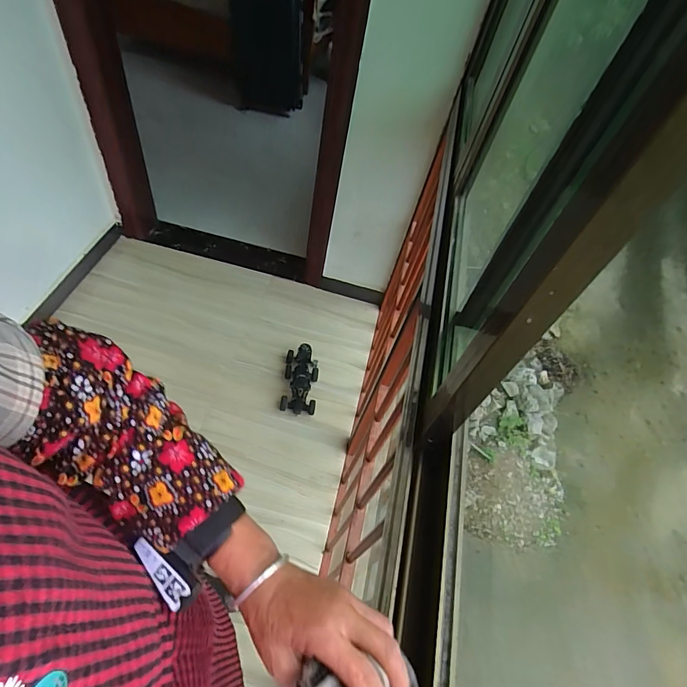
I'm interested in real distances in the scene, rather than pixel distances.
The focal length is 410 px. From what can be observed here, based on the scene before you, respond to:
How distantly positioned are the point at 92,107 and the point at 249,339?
3.600 ft

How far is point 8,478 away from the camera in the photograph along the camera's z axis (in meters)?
0.175

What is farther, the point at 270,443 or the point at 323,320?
the point at 323,320

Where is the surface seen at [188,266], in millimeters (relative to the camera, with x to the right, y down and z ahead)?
(-726, -348, 1856)

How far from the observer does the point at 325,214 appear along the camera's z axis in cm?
169.1

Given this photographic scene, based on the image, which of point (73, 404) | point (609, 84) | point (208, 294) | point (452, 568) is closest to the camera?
point (73, 404)

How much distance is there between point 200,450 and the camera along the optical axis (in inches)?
12.73

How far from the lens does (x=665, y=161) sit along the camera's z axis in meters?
0.270

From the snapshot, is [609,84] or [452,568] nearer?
[452,568]

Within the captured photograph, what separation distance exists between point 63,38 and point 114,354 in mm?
1641

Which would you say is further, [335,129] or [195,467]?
[335,129]

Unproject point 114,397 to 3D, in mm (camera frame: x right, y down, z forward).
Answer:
(-178, 42, 296)

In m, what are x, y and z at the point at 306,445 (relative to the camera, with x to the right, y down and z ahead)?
(-0.149, 0.385, 1.488)

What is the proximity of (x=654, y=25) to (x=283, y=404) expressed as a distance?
1469 mm

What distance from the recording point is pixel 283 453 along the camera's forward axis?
4.761ft

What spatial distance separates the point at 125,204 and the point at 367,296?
1.207 metres

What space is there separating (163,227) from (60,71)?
736mm

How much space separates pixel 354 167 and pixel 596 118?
0.820m

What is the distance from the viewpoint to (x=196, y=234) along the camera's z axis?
206.5 cm

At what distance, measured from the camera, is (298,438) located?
1.501 meters

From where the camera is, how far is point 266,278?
76.86 inches

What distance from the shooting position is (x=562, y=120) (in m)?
1.438

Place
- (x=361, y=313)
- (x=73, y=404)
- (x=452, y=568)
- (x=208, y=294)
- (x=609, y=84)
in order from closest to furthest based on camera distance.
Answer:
(x=73, y=404) → (x=452, y=568) → (x=609, y=84) → (x=208, y=294) → (x=361, y=313)
